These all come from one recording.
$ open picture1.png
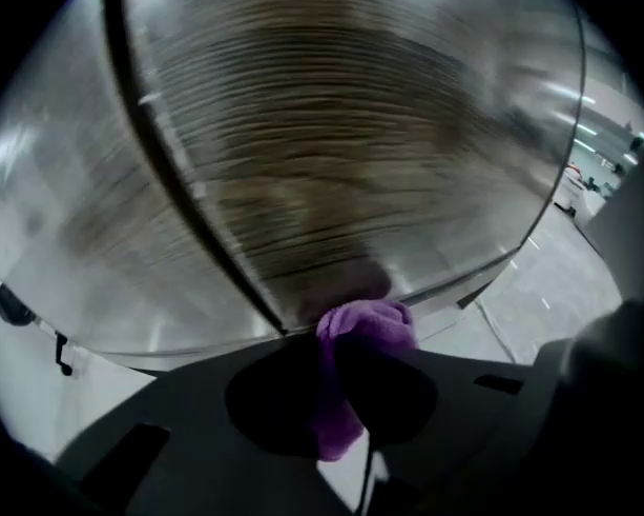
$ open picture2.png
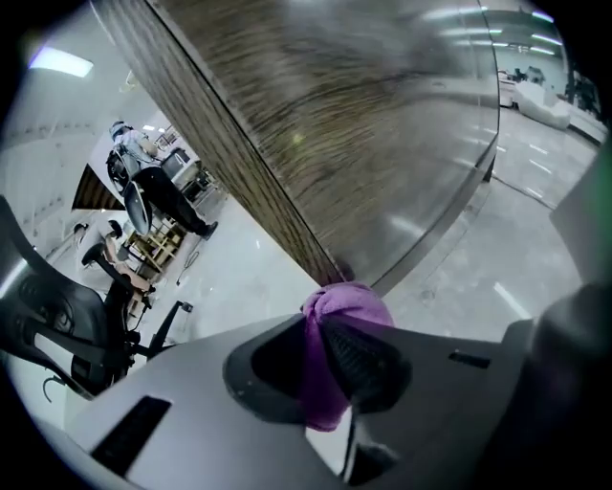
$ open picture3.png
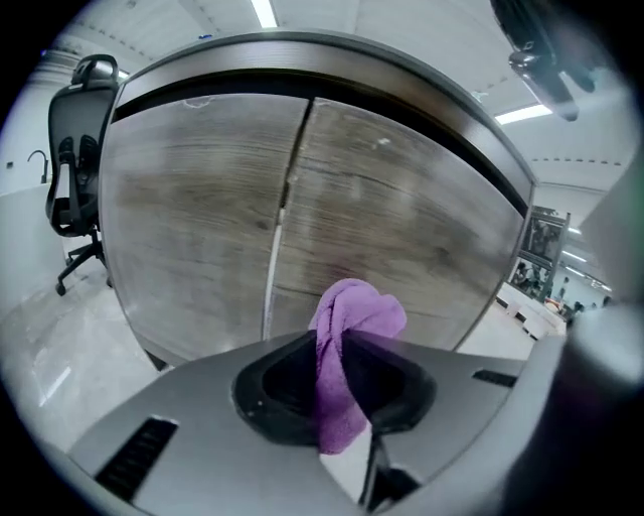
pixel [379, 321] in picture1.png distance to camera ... 107 millimeters
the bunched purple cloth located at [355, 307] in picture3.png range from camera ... 105 millimeters
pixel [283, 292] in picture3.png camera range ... 170 millimeters
